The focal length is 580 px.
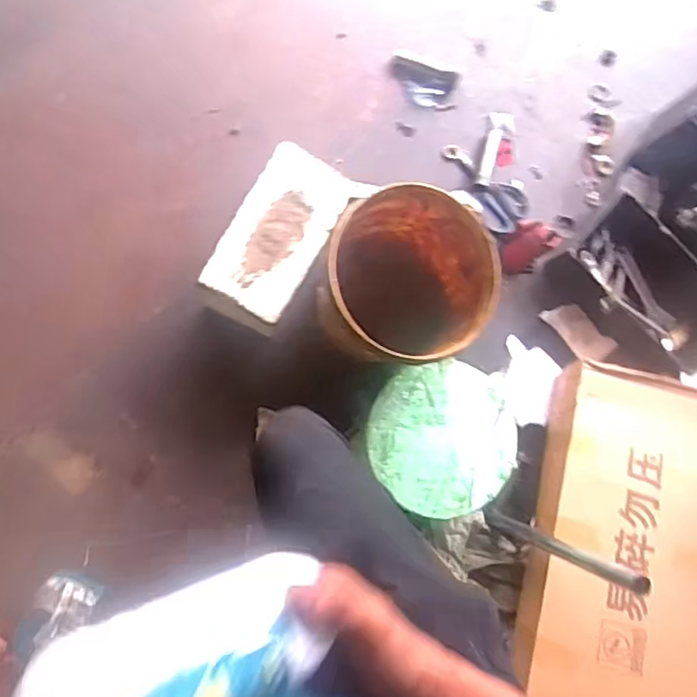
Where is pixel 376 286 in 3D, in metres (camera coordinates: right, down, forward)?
(0.059, -0.131, 1.222)

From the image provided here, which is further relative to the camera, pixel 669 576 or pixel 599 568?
pixel 669 576

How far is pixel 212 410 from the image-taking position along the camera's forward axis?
1224 mm

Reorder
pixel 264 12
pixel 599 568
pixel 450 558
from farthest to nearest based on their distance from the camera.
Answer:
pixel 264 12 > pixel 450 558 > pixel 599 568

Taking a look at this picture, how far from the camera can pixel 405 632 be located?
345 mm

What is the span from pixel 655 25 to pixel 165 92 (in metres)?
1.231

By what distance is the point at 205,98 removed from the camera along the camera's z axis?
1319 mm

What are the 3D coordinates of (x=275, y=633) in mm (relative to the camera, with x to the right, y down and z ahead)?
(-38, 147, 300)

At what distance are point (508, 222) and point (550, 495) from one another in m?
0.610

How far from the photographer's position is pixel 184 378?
4.030 ft

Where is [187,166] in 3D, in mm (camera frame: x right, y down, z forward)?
(-358, -406, 1297)

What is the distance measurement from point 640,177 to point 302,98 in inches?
32.91

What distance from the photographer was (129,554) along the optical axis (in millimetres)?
1179

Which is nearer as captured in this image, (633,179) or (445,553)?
(445,553)

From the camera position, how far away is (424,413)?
114.6 centimetres

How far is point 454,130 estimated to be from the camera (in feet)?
4.592

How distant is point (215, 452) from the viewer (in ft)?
4.005

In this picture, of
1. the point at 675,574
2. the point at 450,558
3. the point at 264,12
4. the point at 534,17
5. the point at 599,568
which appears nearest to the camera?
the point at 599,568

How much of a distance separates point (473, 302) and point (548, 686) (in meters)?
0.714

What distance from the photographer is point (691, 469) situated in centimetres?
111.5

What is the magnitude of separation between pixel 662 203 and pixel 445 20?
0.682 m

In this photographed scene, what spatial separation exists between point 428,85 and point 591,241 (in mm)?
537

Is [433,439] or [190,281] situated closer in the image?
[433,439]
